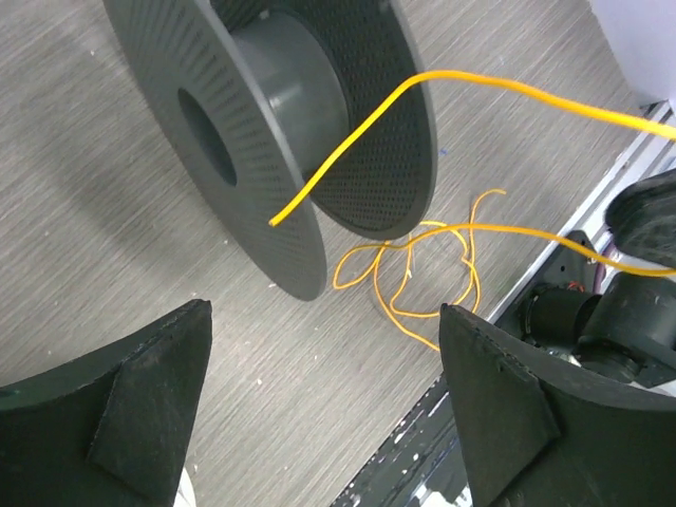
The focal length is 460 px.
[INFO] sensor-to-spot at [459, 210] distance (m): 0.431
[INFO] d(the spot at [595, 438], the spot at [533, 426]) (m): 0.019
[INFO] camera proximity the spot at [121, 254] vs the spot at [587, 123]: spot at [121, 254]
